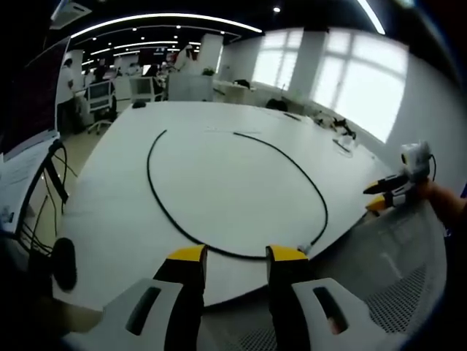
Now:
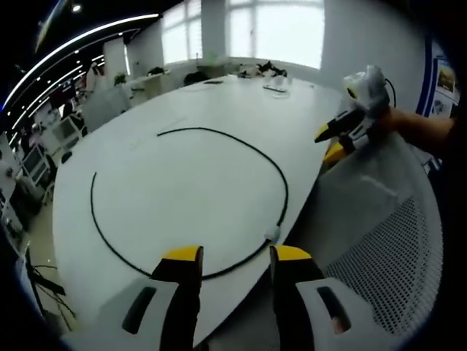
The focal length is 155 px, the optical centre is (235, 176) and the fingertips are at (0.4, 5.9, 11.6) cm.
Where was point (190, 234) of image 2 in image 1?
[234, 224]
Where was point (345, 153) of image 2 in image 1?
[385, 205]
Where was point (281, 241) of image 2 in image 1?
[309, 257]
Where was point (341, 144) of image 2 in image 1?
[384, 197]
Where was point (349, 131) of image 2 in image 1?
[393, 189]
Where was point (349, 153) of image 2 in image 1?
[387, 206]
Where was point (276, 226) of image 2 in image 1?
[310, 244]
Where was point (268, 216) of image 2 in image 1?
[304, 235]
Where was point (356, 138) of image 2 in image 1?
[396, 195]
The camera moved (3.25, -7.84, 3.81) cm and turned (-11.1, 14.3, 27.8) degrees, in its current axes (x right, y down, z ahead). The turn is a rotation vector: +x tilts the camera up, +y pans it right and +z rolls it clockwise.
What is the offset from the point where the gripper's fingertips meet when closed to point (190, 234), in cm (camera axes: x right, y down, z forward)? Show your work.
In image 1: (234, 224)
Lens distortion: too large to triangulate
Estimated depth ≈ 27.4 cm
Right of the camera ≈ -8.8 cm
Down from the camera ≈ 11.0 cm
From the fingertips = (right, down, depth) - fingertips = (-8.8, 11.0, 27.4) - (0.4, 5.9, 11.6) = (-9.2, 5.1, 15.8) cm
Between the fingers? no
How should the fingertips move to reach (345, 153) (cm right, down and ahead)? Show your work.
In image 1: (385, 205)
Lens distortion: too large to triangulate
Estimated depth ≈ 22.0 cm
Right of the camera ≈ 19.3 cm
Down from the camera ≈ -4.2 cm
From the fingertips = (right, down, depth) - fingertips = (19.3, -4.2, 22.0) - (0.4, 5.9, 11.6) = (18.9, -10.1, 10.4) cm
Between the fingers? no
